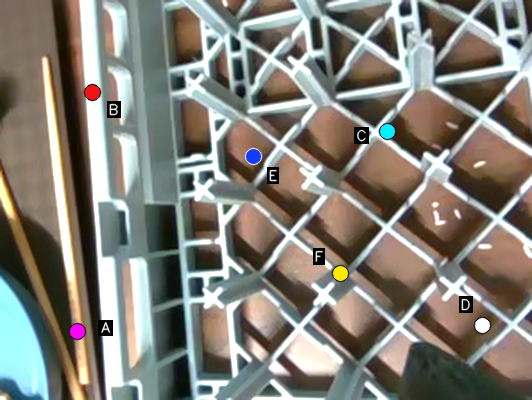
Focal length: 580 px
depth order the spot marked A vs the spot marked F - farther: spot marked A
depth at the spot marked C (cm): 35.5
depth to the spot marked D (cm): 34.4
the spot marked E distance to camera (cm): 37.4
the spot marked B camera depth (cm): 29.7
